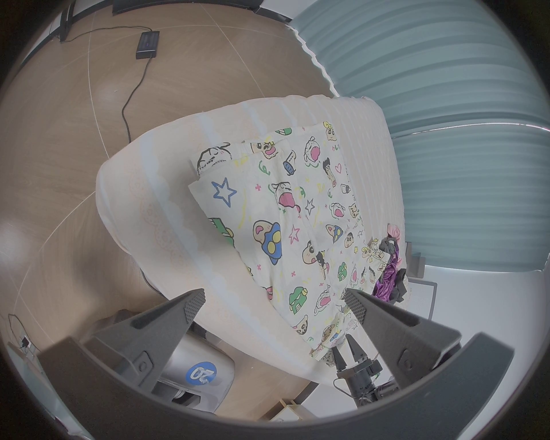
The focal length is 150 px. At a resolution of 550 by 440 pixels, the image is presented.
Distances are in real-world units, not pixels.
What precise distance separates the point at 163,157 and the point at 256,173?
0.109 meters

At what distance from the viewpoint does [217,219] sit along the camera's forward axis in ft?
0.495

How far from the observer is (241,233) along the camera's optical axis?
0.166m

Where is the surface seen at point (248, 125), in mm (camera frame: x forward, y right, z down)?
(187, -37, -134)

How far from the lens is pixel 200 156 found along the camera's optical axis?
0.480 feet

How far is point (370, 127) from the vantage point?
21.26 inches

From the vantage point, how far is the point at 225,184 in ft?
0.507

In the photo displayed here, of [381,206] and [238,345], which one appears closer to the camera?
[238,345]

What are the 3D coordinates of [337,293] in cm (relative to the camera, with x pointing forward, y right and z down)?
(31.4, 15.0, 17.2)

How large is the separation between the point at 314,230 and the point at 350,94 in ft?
5.526

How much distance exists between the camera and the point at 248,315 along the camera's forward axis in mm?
174

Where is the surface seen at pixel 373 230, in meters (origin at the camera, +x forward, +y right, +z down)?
(0.478, 0.357, 0.038)

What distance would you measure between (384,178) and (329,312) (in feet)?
2.185

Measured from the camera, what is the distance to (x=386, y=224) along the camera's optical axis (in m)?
0.617

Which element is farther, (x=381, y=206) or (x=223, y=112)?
(x=381, y=206)

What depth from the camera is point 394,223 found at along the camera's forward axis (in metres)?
0.758

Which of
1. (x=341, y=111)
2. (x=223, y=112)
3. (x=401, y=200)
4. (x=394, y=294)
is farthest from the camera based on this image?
(x=401, y=200)

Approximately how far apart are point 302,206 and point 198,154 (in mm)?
163

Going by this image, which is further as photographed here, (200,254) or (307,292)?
(307,292)

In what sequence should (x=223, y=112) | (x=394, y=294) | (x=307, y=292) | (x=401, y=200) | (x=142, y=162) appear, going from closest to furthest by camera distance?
(x=142, y=162), (x=223, y=112), (x=307, y=292), (x=394, y=294), (x=401, y=200)

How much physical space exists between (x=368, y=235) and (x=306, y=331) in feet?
1.206

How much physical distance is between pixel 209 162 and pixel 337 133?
33.0cm

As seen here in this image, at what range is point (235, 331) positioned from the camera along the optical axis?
0.171 meters
